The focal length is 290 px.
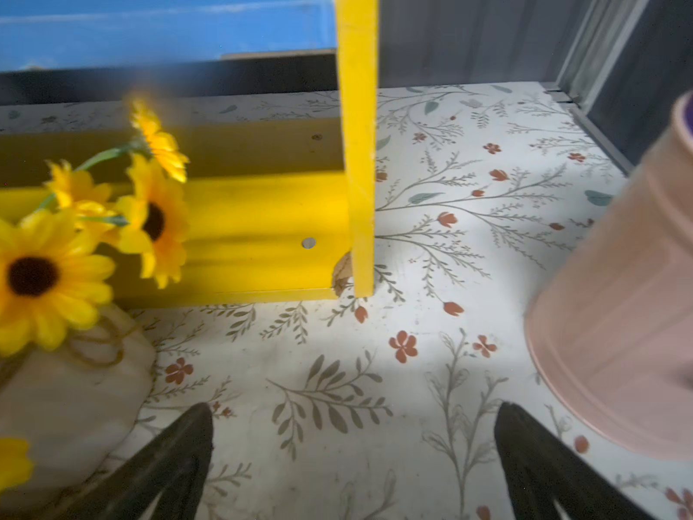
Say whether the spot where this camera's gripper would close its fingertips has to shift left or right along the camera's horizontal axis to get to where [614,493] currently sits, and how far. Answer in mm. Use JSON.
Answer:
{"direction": "right", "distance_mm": 49}

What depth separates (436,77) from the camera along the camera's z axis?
393mm

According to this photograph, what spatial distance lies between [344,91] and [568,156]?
270mm

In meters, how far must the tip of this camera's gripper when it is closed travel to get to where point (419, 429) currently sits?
0.06

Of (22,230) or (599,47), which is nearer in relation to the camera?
(22,230)

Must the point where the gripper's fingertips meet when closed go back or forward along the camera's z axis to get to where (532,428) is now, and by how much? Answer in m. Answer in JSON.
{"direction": "back", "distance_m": 0.020}

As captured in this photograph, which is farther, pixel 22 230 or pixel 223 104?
pixel 223 104

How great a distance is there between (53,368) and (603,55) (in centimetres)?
55.0

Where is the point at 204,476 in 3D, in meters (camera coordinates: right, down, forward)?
(-0.044, 0.063, 0.094)

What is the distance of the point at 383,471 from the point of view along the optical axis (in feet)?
0.44

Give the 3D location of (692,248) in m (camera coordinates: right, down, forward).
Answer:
(0.100, -0.003, 0.079)

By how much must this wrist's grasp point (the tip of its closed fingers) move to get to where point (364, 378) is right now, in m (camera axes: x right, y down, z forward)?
(0.005, 0.010, 0.062)

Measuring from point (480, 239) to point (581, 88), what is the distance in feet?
1.10

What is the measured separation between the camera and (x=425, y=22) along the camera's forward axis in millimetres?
355

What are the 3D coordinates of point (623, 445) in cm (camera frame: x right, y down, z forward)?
(13.0, 8.1, 13.2)

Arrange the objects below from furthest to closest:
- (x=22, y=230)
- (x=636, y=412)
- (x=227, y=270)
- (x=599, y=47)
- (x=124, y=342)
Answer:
(x=599, y=47) > (x=227, y=270) > (x=124, y=342) > (x=636, y=412) > (x=22, y=230)

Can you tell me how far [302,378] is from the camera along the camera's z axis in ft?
0.53

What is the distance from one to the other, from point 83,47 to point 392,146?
0.24 metres

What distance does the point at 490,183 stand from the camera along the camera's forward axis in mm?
247

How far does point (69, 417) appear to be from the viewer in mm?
120

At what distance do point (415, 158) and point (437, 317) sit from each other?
15.9 centimetres

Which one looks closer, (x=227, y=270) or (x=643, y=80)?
(x=227, y=270)

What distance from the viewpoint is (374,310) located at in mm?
182

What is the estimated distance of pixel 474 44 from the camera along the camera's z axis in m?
0.36

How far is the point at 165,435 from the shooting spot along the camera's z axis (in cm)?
8.1

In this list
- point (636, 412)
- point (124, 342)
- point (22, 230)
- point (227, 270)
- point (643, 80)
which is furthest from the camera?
point (643, 80)

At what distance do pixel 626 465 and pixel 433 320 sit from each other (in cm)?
10.2
